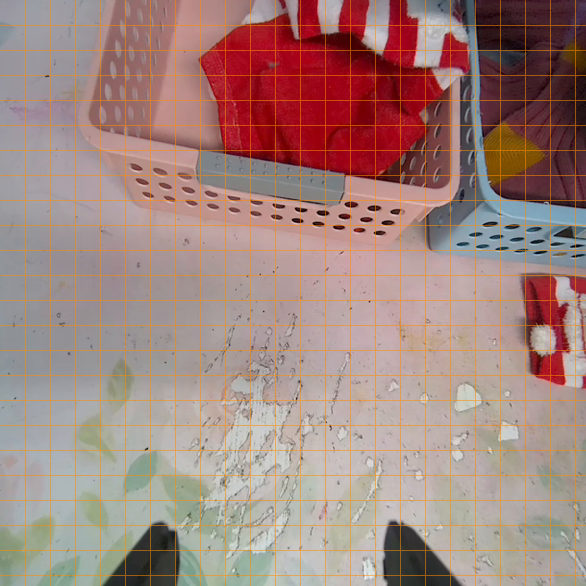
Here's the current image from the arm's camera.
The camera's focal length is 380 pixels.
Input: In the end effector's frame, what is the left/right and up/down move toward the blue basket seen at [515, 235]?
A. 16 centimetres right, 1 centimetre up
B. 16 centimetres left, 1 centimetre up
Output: A
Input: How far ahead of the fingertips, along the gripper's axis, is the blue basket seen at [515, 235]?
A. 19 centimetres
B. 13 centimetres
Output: A
